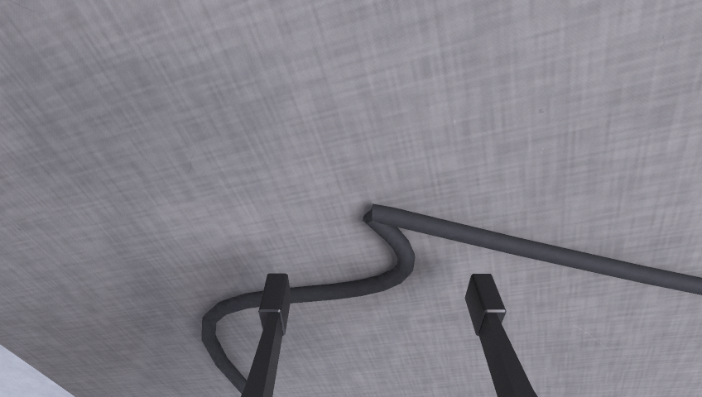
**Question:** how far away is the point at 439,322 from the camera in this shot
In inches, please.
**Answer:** The depth is 7.0 in.

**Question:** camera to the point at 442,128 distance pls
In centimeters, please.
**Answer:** It's 11.8 cm away.

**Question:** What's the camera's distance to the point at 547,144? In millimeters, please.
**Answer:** Its depth is about 118 mm.

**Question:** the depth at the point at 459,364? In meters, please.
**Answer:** Around 0.196 m.

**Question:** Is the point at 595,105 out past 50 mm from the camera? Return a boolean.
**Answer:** True

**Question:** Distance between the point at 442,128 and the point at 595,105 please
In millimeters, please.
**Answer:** About 44 mm.

